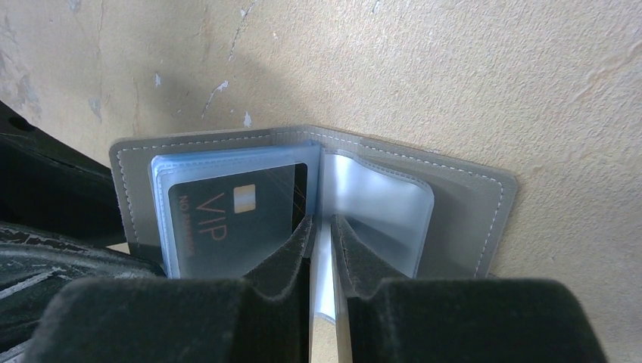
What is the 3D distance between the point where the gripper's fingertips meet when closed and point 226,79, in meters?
0.08

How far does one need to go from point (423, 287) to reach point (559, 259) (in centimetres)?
10.4

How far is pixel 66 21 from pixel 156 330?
27.8 centimetres

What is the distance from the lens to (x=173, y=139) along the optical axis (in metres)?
0.12

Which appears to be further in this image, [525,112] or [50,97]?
[50,97]

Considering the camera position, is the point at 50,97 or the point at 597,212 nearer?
the point at 597,212

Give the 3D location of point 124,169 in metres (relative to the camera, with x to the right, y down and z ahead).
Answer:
(-0.069, -0.006, 0.112)

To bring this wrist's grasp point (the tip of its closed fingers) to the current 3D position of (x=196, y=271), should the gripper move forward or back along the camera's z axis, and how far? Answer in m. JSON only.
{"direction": "back", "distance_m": 0.024}

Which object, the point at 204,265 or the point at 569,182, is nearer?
the point at 569,182

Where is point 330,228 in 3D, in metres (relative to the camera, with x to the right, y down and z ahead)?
(0.001, 0.019, 0.152)

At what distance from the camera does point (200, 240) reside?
0.402 ft

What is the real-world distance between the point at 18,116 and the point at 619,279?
0.784ft

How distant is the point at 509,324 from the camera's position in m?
0.03

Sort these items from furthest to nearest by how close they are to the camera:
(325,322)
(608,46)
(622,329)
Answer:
1. (325,322)
2. (622,329)
3. (608,46)

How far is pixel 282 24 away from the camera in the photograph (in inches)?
5.34

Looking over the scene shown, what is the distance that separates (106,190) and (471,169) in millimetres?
153

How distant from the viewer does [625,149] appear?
92mm

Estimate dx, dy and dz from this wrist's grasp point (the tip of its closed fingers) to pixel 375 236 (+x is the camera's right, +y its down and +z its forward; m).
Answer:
(0.022, 0.006, -0.010)

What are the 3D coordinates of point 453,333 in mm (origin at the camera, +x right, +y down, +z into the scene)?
(12, 14, 31)

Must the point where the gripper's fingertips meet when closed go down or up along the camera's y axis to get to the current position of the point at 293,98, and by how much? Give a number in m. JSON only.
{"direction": "up", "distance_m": 0.054}

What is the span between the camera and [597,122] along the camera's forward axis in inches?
3.66

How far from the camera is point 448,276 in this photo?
0.439ft

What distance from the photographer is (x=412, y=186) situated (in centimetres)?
12.4

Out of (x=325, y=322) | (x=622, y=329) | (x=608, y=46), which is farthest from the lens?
(x=325, y=322)

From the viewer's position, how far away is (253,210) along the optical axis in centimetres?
13.2

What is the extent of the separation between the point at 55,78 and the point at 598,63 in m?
0.34

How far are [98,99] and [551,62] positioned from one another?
26.8cm
